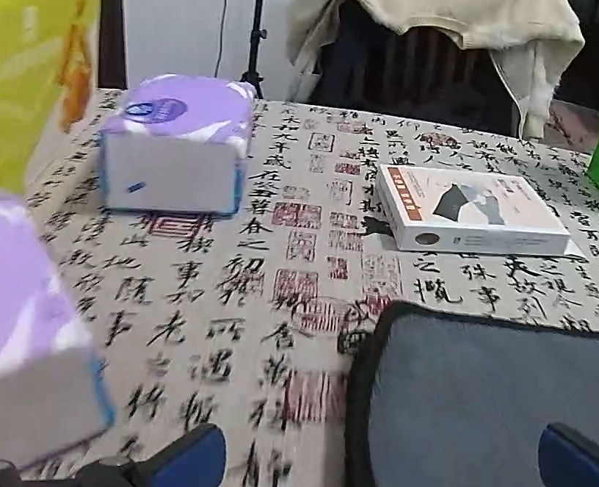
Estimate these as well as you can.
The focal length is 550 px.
<question>Is the separation between the grey towel at <570, 386> and the camera under 0.4 metres?</question>
<answer>yes</answer>
<question>What's the distance from my viewpoint to the white flat box at <470, 206>, in m?</question>
<answer>about 0.388 metres</answer>
<question>Which would the camera see as farther away: point <372, 21> or the lime box at <19, 56>?</question>
<answer>point <372, 21></answer>
<question>how far is the calligraphy-print tablecloth at <269, 276> from the lime box at <19, 56> in real life
In m, please.</question>
<answer>about 0.242 metres</answer>
<question>How much distance separates the camera from the calligraphy-print tablecloth at <269, 276>, in m?</question>
<answer>about 0.332 metres</answer>
<question>What depth does the camera see point <217, 12> at, in m?</question>
<answer>about 1.485 metres</answer>
<question>From the camera, how far is point <592, 162>, in m?</question>
<answer>about 0.537 metres</answer>
